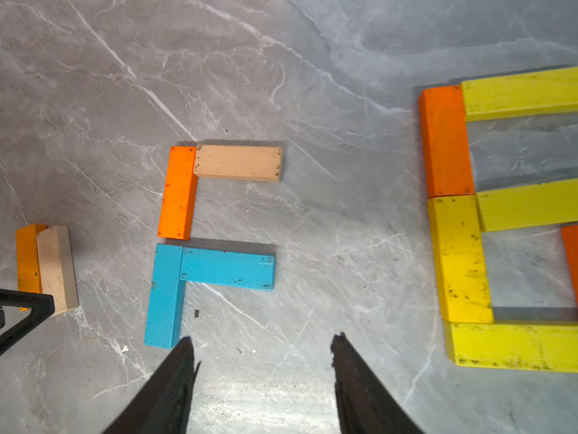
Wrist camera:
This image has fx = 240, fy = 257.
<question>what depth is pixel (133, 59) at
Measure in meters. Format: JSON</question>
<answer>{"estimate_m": 0.279}</answer>
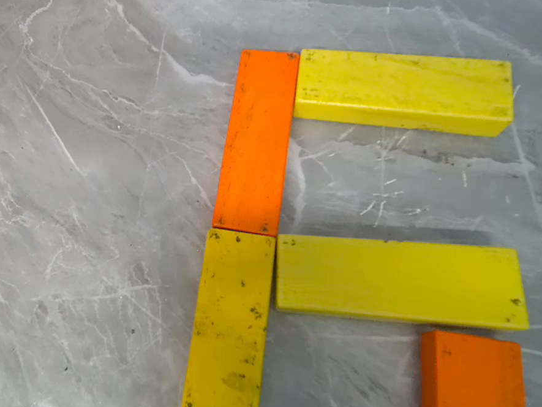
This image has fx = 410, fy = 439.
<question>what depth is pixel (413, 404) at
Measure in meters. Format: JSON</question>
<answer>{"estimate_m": 0.184}</answer>
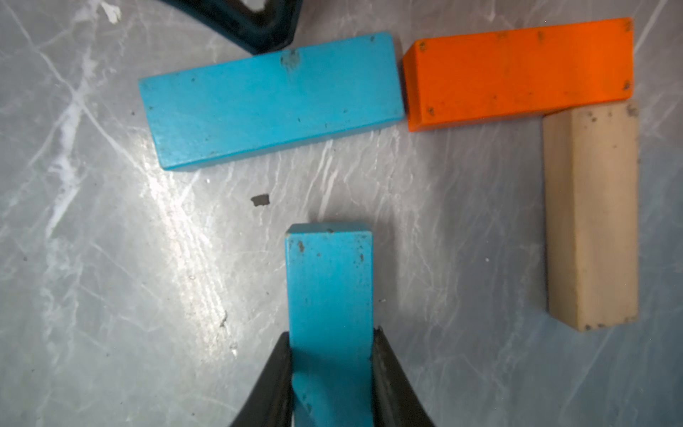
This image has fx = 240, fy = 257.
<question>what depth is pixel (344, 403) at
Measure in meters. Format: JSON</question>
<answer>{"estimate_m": 0.085}</answer>
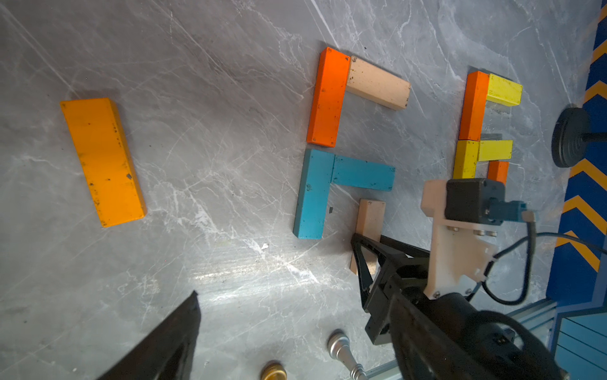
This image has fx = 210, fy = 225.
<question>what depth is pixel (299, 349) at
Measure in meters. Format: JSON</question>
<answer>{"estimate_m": 0.262}</answer>
